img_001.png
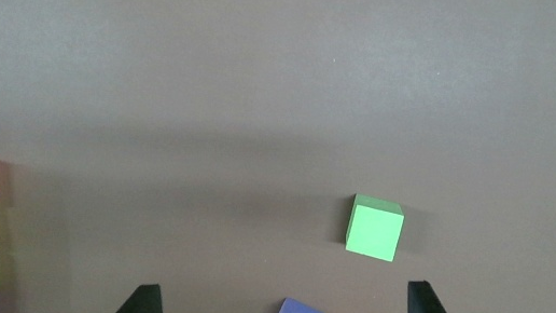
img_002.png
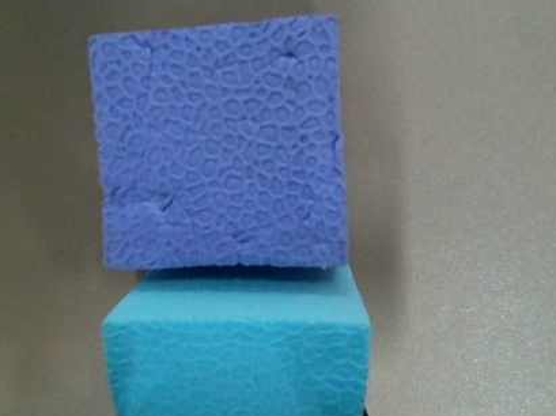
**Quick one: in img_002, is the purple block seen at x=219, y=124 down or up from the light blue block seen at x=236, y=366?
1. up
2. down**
1

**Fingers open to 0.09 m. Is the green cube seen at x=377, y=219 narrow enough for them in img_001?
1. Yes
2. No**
1

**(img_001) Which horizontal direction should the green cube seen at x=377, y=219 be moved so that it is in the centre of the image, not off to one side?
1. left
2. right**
1

